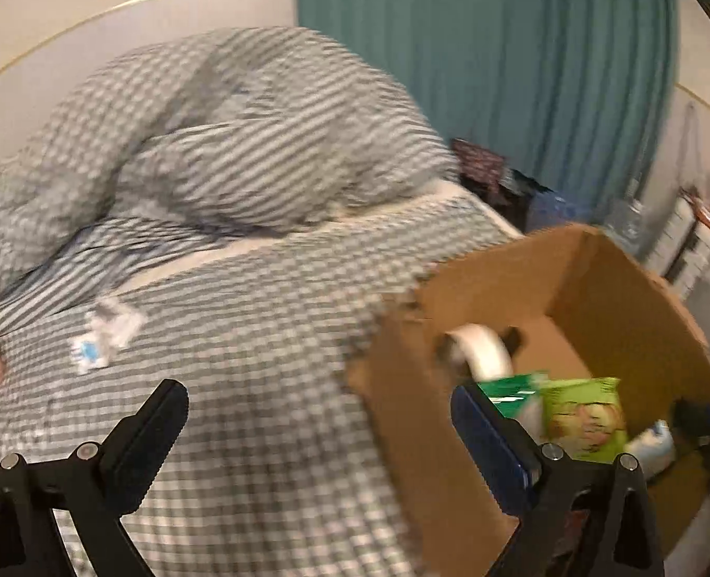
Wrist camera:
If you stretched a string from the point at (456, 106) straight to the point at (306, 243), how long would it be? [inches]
64in.
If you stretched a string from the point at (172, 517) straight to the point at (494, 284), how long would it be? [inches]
15in.
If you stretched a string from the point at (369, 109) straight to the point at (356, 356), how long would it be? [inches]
15in.
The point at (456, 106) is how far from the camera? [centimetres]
158cm.
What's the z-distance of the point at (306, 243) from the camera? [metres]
0.47m.
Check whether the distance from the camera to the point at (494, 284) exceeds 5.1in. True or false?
True.
